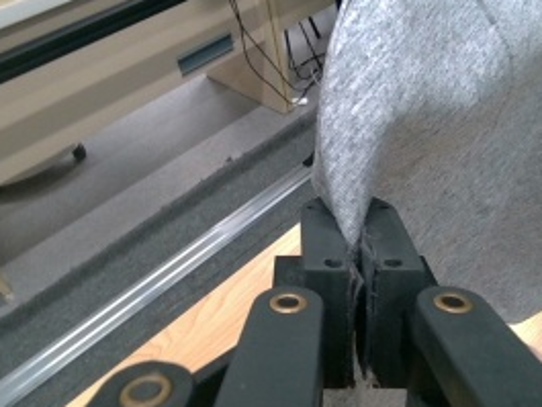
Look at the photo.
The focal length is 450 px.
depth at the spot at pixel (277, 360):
6.0 centimetres
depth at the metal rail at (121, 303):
127.7 centimetres
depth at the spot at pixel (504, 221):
19.8 centimetres
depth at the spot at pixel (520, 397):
5.0 centimetres
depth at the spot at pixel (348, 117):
9.6 centimetres
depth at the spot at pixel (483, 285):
21.2 centimetres
